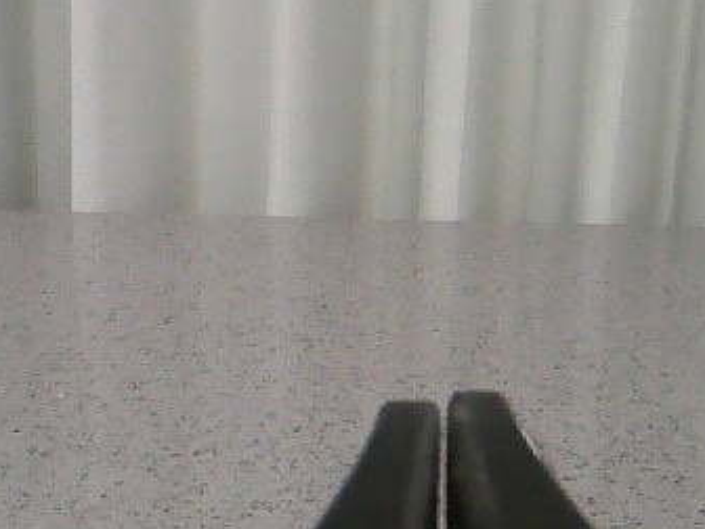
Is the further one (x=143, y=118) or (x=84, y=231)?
(x=143, y=118)

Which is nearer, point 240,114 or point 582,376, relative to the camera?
point 582,376

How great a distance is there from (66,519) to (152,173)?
1.484 feet

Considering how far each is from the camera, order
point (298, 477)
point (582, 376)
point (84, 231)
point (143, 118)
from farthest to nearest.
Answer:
point (143, 118) > point (84, 231) > point (582, 376) > point (298, 477)

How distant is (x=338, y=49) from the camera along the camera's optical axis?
77.2 cm

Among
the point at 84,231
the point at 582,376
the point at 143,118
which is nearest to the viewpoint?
the point at 582,376

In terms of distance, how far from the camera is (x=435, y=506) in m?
0.094

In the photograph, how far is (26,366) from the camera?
0.512 m

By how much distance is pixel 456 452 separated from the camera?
0.104 m

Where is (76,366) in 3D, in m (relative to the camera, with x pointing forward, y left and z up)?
(0.513, 0.130, -0.048)

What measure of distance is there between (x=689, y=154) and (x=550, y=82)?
130mm

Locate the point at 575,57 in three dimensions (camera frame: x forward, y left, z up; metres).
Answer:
(0.783, -0.172, 0.159)

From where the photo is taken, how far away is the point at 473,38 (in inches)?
29.66

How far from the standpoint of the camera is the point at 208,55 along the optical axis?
0.800 metres

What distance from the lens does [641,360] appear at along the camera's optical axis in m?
0.531

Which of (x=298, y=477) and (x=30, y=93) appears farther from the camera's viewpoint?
(x=30, y=93)

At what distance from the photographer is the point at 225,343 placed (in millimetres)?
543

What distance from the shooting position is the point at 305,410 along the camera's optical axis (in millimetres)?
470

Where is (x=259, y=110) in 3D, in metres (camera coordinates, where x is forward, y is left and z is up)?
(0.788, 0.070, 0.117)

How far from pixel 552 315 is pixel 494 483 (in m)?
0.507

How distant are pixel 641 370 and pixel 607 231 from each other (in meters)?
0.264

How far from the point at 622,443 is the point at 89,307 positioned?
301 millimetres

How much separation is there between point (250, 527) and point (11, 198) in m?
0.513
